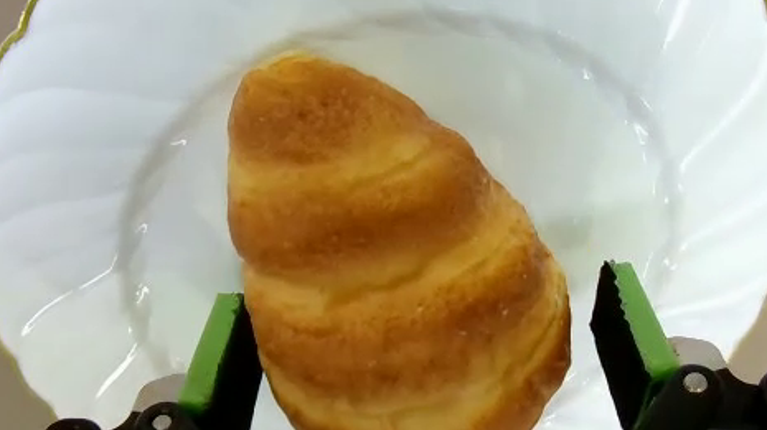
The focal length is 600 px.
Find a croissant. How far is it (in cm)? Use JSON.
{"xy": [406, 289], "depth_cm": 10.2}
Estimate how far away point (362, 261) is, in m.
0.102
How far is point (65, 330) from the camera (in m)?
0.138
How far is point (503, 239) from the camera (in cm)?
11.0
